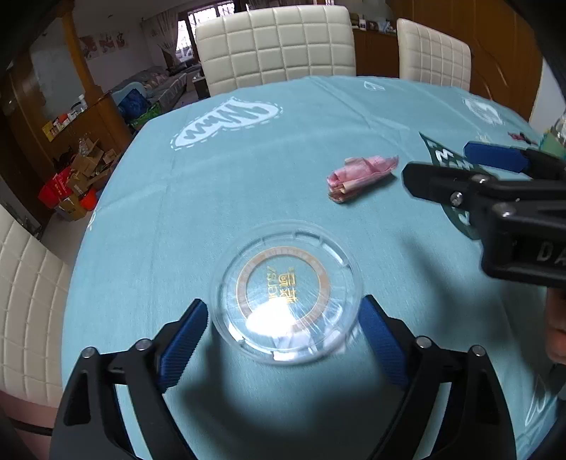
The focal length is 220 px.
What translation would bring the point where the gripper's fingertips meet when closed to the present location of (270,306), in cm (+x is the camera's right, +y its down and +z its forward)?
(-0.7, 0.4, -0.5)

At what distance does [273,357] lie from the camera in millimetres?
108

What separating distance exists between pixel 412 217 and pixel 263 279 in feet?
0.399

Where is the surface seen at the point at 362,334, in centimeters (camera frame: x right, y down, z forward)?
(4.5, 5.3, 10.9)

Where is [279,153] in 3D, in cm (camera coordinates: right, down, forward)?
(-0.3, -8.8, 20.7)

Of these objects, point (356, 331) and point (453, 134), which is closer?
point (356, 331)

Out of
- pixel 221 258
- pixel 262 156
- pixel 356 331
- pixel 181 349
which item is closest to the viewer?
pixel 181 349

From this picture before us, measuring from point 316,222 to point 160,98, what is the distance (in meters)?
3.184

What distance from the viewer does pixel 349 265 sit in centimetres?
13.4

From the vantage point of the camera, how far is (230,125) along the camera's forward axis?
263mm

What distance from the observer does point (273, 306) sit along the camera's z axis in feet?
0.410

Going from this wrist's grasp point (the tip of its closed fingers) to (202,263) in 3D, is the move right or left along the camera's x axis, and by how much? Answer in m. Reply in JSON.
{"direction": "left", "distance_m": 0.057}

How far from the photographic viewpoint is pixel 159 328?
4.81 inches

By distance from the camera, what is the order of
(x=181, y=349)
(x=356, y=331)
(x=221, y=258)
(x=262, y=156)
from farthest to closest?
(x=262, y=156) → (x=221, y=258) → (x=356, y=331) → (x=181, y=349)

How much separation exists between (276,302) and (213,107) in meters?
0.354

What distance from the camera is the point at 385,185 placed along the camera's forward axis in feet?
0.554

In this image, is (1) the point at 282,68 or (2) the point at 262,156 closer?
(2) the point at 262,156

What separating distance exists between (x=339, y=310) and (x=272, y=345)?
43 millimetres

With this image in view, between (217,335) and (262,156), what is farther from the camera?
(262,156)

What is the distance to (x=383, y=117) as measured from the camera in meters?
0.240

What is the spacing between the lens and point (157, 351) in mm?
66

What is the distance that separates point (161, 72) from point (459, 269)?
220.74 inches

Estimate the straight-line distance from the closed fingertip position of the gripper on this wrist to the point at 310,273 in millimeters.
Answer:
22

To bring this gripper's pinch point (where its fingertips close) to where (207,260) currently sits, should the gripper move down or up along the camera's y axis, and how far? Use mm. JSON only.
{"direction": "up", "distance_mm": 21}

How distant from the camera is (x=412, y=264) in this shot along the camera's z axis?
0.418 feet

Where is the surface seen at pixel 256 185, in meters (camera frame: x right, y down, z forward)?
(-0.023, -0.048, 0.184)

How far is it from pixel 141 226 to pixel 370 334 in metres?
0.208
